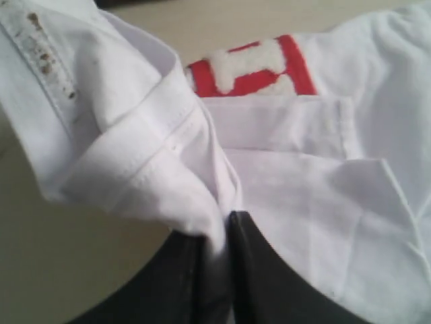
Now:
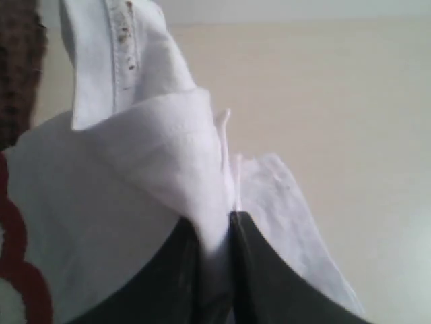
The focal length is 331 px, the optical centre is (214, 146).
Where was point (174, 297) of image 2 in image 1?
on the gripper
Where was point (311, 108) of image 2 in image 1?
out of view
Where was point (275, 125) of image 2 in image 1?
out of view
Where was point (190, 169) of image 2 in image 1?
moved
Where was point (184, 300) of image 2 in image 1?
on the gripper
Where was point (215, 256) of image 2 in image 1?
moved
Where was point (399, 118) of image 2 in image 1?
out of view
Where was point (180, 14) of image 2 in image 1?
out of view
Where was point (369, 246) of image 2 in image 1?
out of view
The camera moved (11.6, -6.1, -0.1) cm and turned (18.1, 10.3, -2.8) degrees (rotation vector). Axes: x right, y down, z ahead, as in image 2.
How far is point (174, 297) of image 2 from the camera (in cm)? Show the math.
In image 1: it moves with the camera, so can't triangulate
Estimated depth ≈ 6.7 cm
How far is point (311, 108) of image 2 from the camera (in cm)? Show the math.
In image 1: out of view, so can't triangulate
Estimated depth ≈ 41.5 cm
